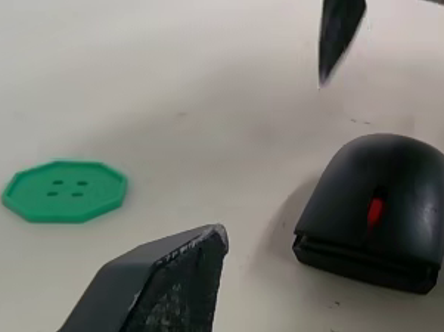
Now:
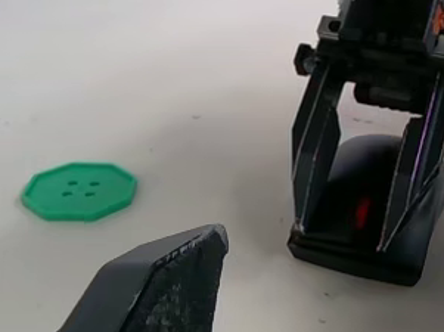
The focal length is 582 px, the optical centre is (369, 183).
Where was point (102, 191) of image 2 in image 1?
[90, 191]
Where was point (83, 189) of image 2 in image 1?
[69, 189]
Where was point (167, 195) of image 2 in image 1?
[160, 196]
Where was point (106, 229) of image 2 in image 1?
[96, 231]
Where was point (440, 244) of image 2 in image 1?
out of view
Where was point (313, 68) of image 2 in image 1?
moved
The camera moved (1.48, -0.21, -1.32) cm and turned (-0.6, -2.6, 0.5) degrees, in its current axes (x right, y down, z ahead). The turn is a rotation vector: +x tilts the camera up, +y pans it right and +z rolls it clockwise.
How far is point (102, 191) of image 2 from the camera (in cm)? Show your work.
Same point in image 1: (90, 191)
Lens distortion: small
With the camera's turn undone = (90, 191) rotated by (0.6, 2.6, -0.5) degrees = (122, 187)
Disparity in x = 122 − 102 = 20 px
Pixels from centre = 122 − 369 = -247 px
Depth = (focal length × move right − pixels from centre × move ahead) / disparity = (582 × 1.48 − (-247) × (-1.32)) / 20 = (861.36 − 326.04) / 20 = 535.32 / 20 = 26.8 cm
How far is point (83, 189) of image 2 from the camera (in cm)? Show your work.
Same point in image 1: (69, 189)
Lens distortion: small
With the camera's turn undone = (69, 189) rotated by (0.6, 2.6, -0.5) degrees = (102, 185)
Disparity in x = 102 − 83 = 19 px
Pixels from centre = 102 − 369 = -267 px
Depth = (focal length × move right − pixels from centre × move ahead) / disparity = (582 × 1.48 − (-267) × (-1.32)) / 19 = (861.36 − 352.44) / 19 = 508.92 / 19 = 26.8 cm
